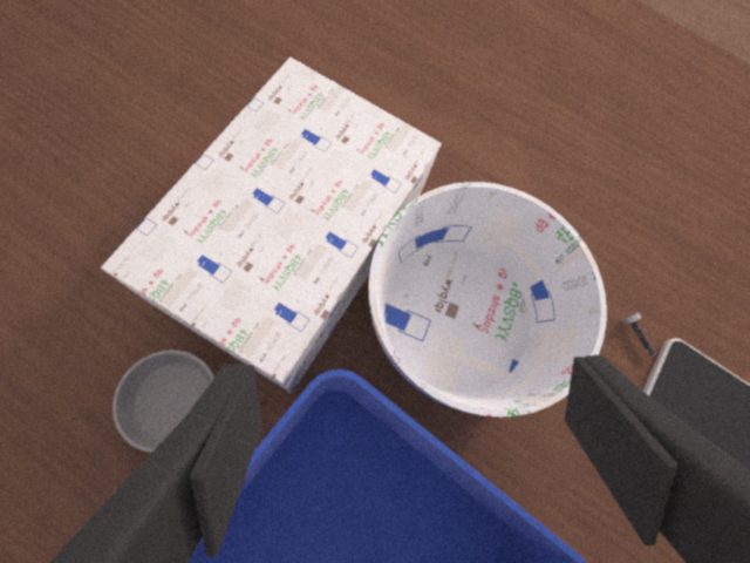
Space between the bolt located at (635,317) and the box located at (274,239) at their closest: 8 inches
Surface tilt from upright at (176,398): 90°
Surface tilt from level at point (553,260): 79°
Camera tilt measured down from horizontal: 71°
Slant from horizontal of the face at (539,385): 79°
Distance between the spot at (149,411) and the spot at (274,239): 6 inches
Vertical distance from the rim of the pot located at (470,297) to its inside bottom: 3 inches
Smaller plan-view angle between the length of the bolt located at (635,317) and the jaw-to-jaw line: 67°
